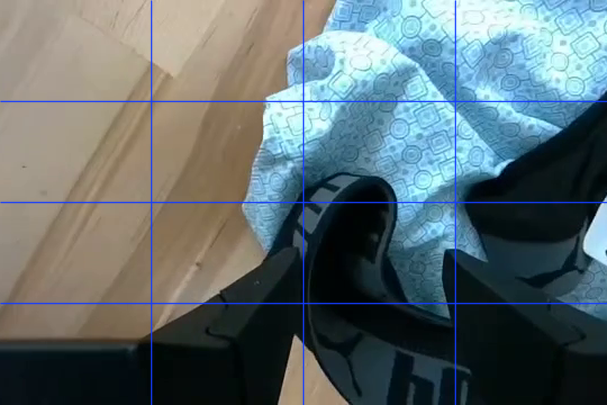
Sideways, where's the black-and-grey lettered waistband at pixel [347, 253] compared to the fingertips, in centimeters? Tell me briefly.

0.7 centimeters left, roughly.

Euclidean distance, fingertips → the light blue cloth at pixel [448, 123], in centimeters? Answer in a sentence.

The fingertips are 6.1 centimeters from the light blue cloth at pixel [448, 123].

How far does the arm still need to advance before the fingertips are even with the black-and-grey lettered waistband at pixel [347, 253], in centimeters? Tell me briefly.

Roughly 2.5 centimeters ahead of the tips.

